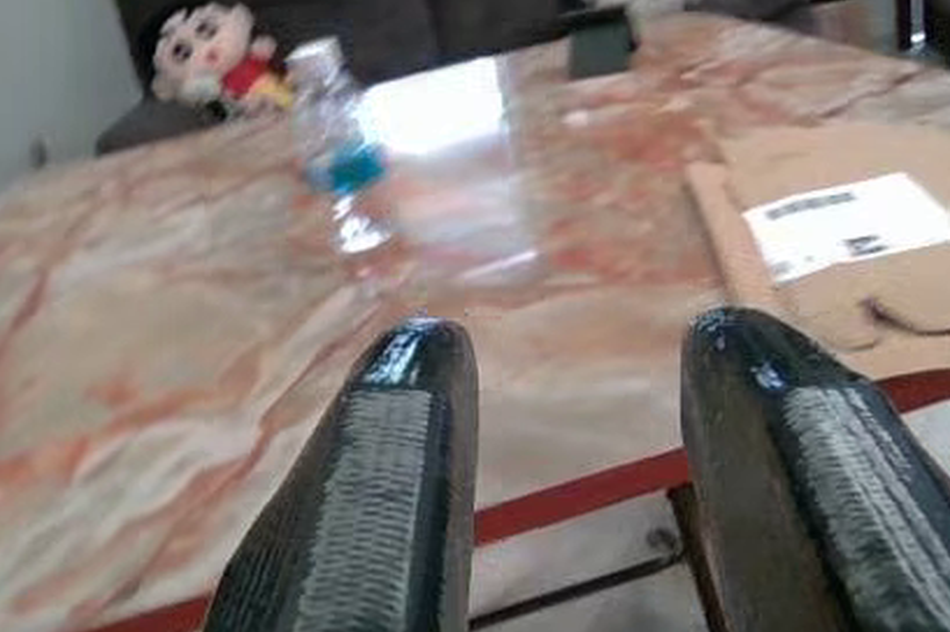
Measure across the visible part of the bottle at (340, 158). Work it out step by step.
Actual size ≈ 13.5 cm
Edge pixels: (306, 43), (368, 250)
Size in pixels = √((368 - 306)² + (250 - 43)²) = 216 px
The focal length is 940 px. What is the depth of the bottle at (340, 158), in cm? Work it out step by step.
Distance from the camera = focal length × actual size / size in pixels = 940 × 13.5 / 216 = 58.8 cm
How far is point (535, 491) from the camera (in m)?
0.357
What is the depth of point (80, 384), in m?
0.532
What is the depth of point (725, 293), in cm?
46.5
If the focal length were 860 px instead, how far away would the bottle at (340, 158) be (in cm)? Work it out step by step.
Distance from the camera = focal length × actual size / size in pixels = 860 × 13.5 / 216 = 53.8 cm
